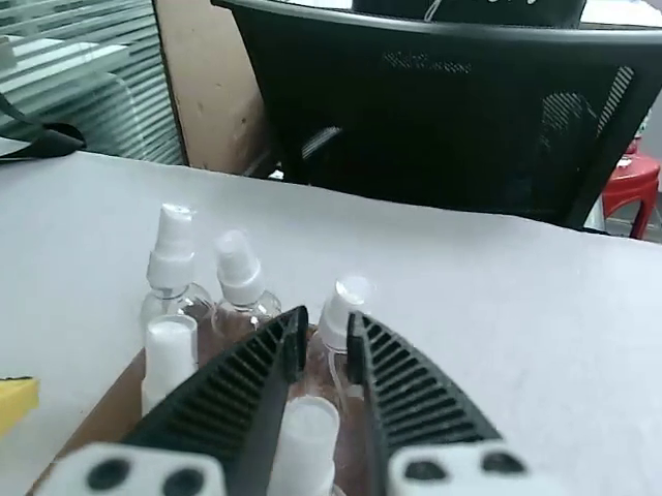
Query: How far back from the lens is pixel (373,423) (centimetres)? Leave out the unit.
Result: 9.1
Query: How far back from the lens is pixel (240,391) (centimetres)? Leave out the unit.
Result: 10.0
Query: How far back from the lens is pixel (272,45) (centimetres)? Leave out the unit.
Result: 55.0
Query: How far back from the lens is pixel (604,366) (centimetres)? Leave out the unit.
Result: 36.8
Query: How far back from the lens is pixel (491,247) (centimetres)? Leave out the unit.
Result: 48.8
